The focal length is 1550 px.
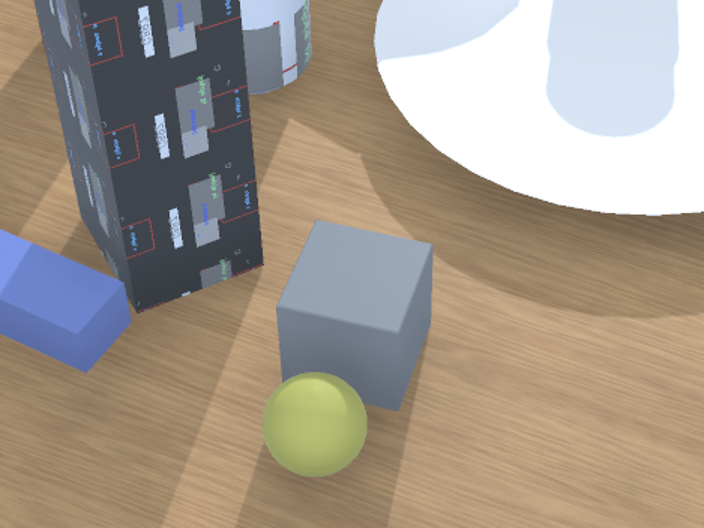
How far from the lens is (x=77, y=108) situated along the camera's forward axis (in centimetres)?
65.3

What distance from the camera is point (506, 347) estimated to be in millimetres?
685

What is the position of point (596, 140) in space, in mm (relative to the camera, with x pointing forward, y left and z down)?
(770, -122, -62)

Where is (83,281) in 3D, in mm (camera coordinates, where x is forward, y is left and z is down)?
(681, 117, 8)

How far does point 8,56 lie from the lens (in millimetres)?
829

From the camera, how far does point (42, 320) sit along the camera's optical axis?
66.8cm

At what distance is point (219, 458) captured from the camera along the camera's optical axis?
2.122 feet

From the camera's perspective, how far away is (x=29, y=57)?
2.715 feet

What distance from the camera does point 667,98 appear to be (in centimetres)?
79.1

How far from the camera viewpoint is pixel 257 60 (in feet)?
2.56

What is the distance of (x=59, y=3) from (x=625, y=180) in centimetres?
28.6

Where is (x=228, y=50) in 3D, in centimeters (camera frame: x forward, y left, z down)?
(62.4, 4.9, -8.6)

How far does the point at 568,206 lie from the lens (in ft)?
2.34

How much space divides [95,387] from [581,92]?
0.30 m

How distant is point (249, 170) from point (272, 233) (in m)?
0.07
